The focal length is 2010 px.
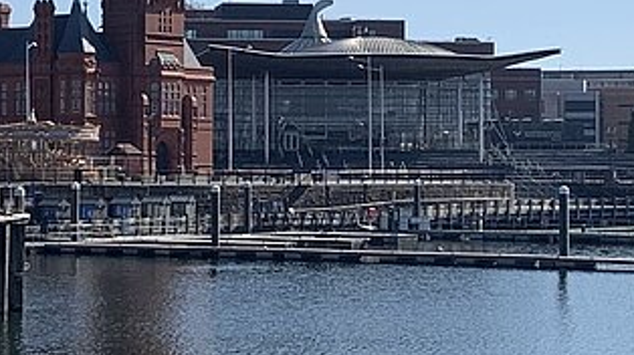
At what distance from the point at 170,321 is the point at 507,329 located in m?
12.9

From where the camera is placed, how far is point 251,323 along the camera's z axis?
77309mm

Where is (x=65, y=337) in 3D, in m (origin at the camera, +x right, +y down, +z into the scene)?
(-8.86, 5.66, 70.82)

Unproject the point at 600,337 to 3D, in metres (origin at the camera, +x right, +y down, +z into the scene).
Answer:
(10.29, 5.82, 73.47)

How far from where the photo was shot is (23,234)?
77.0m

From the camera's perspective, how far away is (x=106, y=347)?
6862 cm

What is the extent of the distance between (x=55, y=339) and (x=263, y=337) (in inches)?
302

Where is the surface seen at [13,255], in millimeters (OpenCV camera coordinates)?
(-11620, 2976, 76747)

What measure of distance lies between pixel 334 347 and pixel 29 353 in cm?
1080

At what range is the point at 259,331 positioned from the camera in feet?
245

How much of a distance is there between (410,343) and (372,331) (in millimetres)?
3806

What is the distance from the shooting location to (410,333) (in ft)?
244

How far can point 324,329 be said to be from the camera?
7539 centimetres

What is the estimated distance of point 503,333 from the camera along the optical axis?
7444cm

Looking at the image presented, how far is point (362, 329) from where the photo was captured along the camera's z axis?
75675 mm

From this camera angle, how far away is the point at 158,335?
72.8 metres
